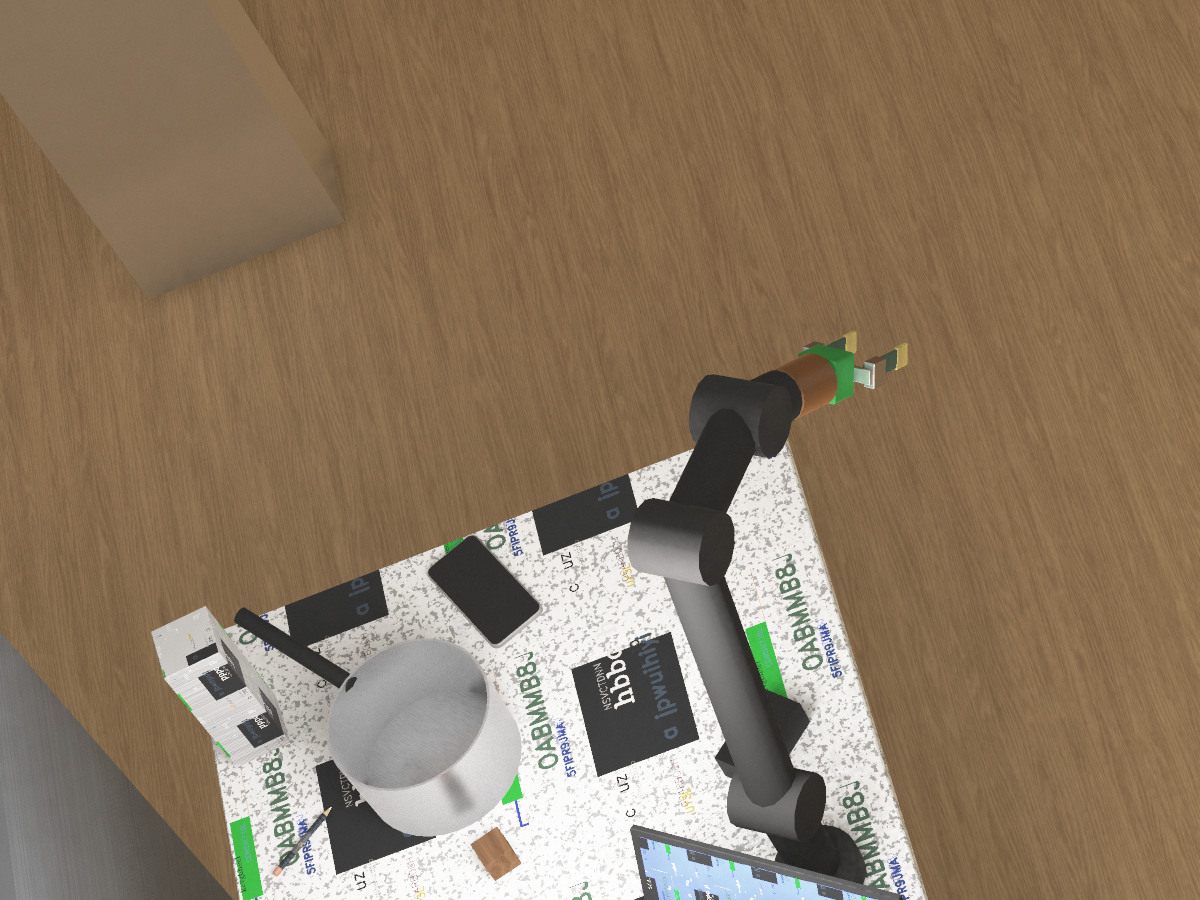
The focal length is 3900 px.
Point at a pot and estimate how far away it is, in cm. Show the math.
Location: (414, 730)
Endpoints: (327, 737), (457, 645)
Size in pixels = √((457 − 327)² + (737 − 645)²) = 159 px
Actual size ≈ 18.3 cm
Distance = focal length × actual size / size in pixels = 3900 × 18.3 / 159 = 448.9 cm
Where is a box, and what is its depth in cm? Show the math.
Location: (220, 686)
Endpoints: (190, 710), (250, 663)
Size in pixels = √((250 − 190)² + (710 − 663)²) = 76 px
Actual size ≈ 9.3 cm
Distance = focal length × actual size / size in pixels = 3900 × 9.3 / 76 = 477.2 cm
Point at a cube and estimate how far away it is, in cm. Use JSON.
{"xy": [496, 853], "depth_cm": 439.3}
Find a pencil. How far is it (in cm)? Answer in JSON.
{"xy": [301, 842], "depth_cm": 452.7}
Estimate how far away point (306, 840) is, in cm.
453.0
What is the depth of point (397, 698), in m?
4.571
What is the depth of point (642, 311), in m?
5.637
